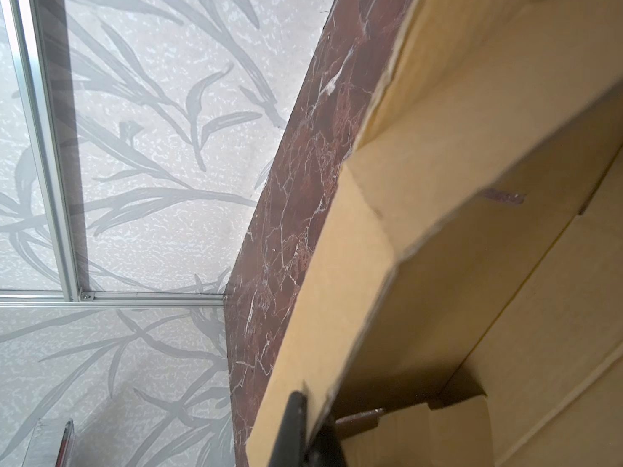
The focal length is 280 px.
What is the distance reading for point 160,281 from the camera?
820 millimetres

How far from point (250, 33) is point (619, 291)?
20.73 inches

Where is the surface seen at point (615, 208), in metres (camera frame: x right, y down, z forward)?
(0.161, -0.013, 0.156)

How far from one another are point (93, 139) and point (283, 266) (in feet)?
1.34

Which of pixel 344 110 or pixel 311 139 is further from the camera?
pixel 311 139

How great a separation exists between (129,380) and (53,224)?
0.40m

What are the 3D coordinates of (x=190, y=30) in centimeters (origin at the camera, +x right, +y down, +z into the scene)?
(-18.8, -29.5, 44.5)

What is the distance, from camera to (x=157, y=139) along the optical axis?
54.4 cm

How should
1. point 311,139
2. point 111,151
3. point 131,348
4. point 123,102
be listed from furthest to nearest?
point 131,348 → point 111,151 → point 123,102 → point 311,139

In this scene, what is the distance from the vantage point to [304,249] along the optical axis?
1.422 feet

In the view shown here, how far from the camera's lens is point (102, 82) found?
1.508 feet

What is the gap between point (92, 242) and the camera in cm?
66.1

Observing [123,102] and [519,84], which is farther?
[123,102]

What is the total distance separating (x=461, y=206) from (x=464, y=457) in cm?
19.5

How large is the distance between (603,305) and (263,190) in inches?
21.93

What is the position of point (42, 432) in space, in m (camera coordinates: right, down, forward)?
(-0.518, 0.358, 0.520)

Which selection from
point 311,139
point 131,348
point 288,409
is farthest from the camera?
point 131,348

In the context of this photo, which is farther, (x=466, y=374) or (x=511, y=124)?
(x=466, y=374)

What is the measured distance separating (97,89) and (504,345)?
624 mm

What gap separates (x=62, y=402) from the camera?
2.036ft

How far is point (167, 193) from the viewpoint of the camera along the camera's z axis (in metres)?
0.63

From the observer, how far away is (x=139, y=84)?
1.560 ft

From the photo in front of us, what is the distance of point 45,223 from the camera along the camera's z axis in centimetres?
59.6
